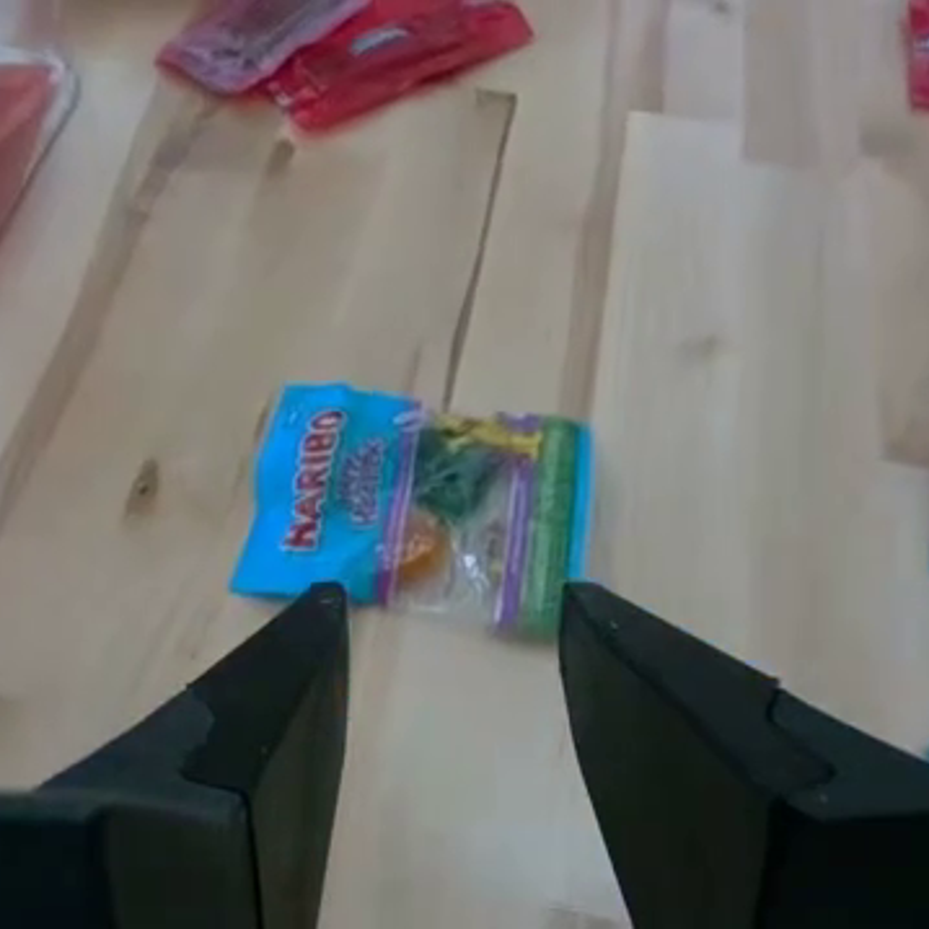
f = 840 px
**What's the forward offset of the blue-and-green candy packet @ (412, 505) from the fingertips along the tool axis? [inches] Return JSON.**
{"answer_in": 4.9}

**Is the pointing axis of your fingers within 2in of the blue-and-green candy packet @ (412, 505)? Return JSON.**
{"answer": true}

